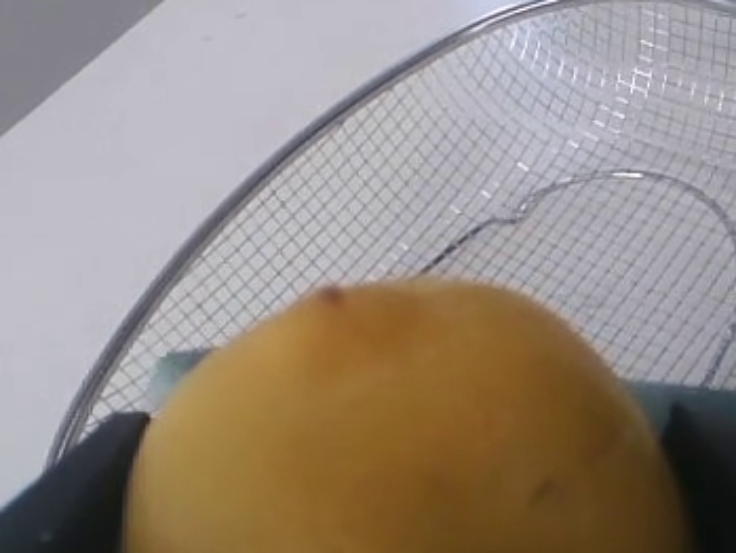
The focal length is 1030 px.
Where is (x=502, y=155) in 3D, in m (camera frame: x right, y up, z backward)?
(0.056, 0.050, -0.426)

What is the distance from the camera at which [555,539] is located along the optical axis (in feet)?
0.286

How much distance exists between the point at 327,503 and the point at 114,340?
0.967 ft

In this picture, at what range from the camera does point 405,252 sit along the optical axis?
0.421 m

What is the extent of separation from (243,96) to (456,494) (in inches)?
19.67

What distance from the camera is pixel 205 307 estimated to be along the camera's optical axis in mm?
391

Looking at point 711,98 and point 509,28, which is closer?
point 711,98

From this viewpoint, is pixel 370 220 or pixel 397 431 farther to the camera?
pixel 370 220

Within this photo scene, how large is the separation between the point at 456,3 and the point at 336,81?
78mm

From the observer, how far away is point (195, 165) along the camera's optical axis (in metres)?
0.539

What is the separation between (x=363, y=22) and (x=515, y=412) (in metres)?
0.501

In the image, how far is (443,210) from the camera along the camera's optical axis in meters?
0.427

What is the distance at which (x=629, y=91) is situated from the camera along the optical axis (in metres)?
0.392

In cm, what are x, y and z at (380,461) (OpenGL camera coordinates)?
(0.1, -1.5, -8.8)

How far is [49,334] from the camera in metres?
0.497

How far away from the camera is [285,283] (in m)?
0.409

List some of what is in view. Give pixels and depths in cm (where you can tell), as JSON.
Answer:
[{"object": "lemon", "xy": [408, 522], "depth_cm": 8.5}, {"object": "silver wire-mesh basket", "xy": [659, 172]}]

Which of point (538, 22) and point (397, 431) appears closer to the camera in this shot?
point (397, 431)
